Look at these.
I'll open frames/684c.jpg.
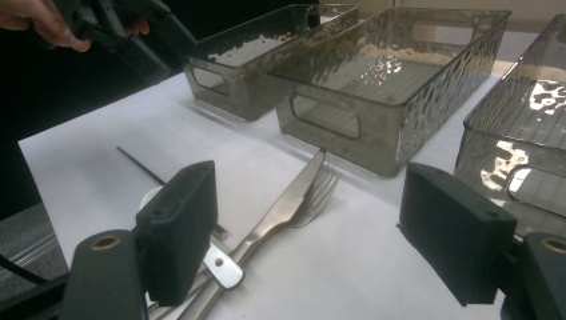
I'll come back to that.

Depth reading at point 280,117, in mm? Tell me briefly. Point 280,117 sits 336 mm from the camera.
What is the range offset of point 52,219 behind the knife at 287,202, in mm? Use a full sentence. Behind the knife at 287,202, at a greater camera distance, sits point 52,219, by 55 mm.
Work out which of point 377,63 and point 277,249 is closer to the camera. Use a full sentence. Point 377,63 and point 277,249 differ in depth, and the closer of them is point 277,249.
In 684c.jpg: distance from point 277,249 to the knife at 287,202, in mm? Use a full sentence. The direct distance between point 277,249 and the knife at 287,202 works out to 38 mm.
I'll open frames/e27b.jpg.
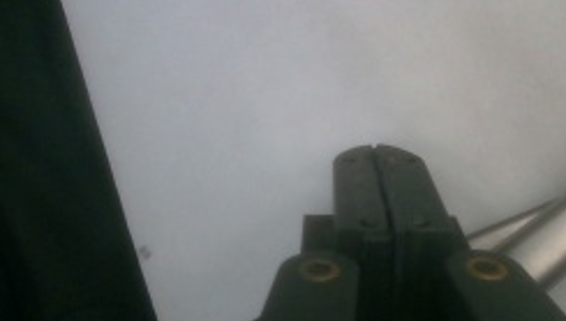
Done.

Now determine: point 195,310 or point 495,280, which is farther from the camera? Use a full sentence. Of point 195,310 and point 495,280, the more remote from the camera is point 195,310.
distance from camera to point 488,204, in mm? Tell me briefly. The scene depth at point 488,204 is 107 mm.
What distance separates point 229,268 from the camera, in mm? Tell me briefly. Measured from the camera, point 229,268 is 116 mm away.
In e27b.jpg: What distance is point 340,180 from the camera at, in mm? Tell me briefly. Looking through the camera, point 340,180 is about 86 mm away.
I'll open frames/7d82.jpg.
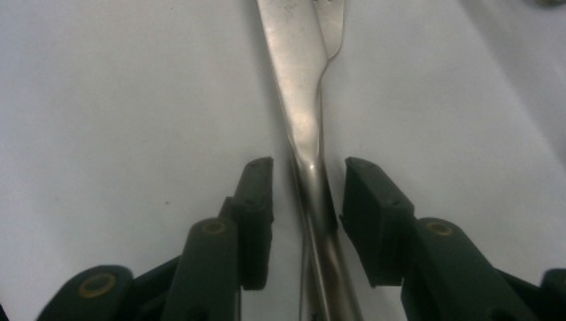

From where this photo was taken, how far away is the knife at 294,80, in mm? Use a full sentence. The z-distance from the camera to the knife at 294,80 is 101 mm.
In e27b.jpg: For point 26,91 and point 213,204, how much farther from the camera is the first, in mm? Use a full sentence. The additional distance from the camera to point 26,91, beyond point 213,204, is 107 mm.
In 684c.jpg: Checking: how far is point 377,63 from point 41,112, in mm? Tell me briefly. The distance of point 377,63 from point 41,112 is about 1104 mm.
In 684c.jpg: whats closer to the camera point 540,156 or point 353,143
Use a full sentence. Comparing point 540,156 and point 353,143, the smaller distance from the camera belongs to point 540,156.
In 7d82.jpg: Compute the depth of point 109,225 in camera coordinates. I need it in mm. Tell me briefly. Looking through the camera, point 109,225 is about 116 mm away.
